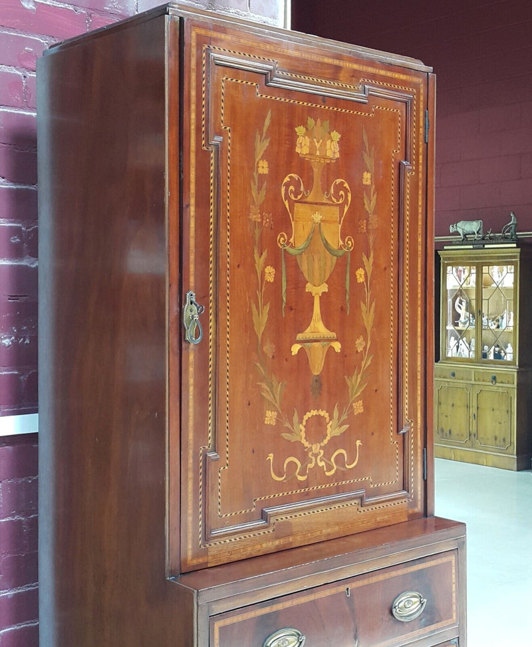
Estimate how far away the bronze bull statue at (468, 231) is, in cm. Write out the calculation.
Endpoints: (449, 230), (483, 229)
True span: about 33.4 cm
Span in pixels = sqrt((483 - 449)^2 + (230 - 229)^2) = 34 px
Focal length: about 830 px
Distance from the camera = focal length * true span / span in pixels = 830 * 33.4 / 34 = 815.4 cm
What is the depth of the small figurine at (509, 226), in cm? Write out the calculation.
Endpoints: (511, 211), (511, 240)
True span: about 27.5 cm
Span in pixels = 240 - 211 = 29 px
Distance from the camera = focal length * true span / span in pixels = 830 * 27.5 / 29 = 787.1 cm
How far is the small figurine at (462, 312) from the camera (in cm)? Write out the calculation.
Endpoints: (460, 296), (462, 327)
True span: about 31.5 cm
Span in pixels = sqrt((462 - 460)^2 + (327 - 296)^2) = 31 px
Distance from the camera = focal length * true span / span in pixels = 830 * 31.5 / 31 = 843.4 cm
